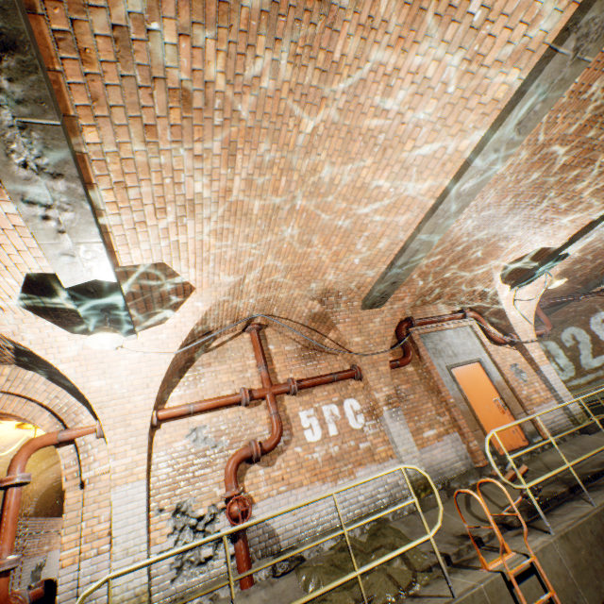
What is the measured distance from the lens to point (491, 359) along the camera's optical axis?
8.34 m

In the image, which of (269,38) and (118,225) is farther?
(118,225)

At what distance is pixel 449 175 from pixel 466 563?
5220 millimetres

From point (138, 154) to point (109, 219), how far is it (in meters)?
0.83

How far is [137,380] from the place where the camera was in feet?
17.0

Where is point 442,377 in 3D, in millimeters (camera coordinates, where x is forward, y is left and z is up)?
(7547, -3502, -1899)

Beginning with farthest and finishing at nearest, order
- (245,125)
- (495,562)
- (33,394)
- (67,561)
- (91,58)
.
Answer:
(33,394), (67,561), (495,562), (245,125), (91,58)

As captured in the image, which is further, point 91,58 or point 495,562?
point 495,562

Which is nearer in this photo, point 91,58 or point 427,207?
point 91,58

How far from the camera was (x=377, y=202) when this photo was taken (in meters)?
4.54

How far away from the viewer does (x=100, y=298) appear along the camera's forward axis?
4031 mm

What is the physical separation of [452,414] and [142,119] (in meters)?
7.77

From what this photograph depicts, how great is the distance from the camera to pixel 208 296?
527 centimetres

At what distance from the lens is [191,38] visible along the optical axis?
7.90ft

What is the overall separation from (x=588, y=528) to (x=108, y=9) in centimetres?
744

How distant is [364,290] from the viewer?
20.9 feet

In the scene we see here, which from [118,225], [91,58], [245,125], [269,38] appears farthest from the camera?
[118,225]

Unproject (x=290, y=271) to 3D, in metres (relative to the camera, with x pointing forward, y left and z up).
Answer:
(5.55, 0.22, 0.56)

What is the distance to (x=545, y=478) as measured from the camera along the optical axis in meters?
4.34

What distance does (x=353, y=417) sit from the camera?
6453 millimetres

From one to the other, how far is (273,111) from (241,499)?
539 cm

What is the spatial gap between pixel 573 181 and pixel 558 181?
40cm

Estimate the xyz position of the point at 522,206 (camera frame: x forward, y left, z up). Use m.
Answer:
(6.05, -4.42, 1.92)
